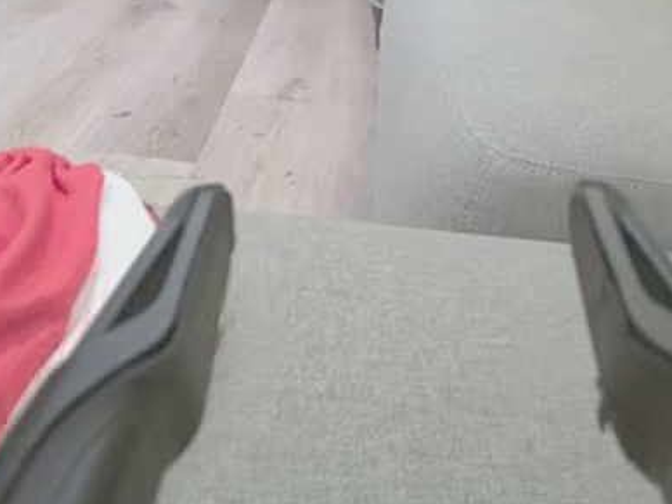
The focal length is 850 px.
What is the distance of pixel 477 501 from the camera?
0.261m

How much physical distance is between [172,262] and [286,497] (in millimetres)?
181

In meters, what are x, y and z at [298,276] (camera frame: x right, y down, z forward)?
(-0.015, 0.010, 0.370)

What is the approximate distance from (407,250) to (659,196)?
11.71 inches

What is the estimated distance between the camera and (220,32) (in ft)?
5.988

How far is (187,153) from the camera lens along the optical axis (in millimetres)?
1305

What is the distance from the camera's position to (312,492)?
0.258 metres

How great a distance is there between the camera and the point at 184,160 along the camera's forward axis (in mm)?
1281

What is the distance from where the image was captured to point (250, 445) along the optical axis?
0.890 ft

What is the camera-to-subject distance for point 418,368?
31.4 centimetres

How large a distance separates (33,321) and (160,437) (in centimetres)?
18.6

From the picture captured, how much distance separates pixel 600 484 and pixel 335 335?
0.109 meters

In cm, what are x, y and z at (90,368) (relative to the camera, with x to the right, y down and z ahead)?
(-2.1, 1.0, 7.8)

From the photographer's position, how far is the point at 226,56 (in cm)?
171.2

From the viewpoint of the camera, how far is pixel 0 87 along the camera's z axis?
4.661 ft

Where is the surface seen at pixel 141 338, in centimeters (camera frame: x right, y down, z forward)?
(-1.8, 0.8, 8.0)
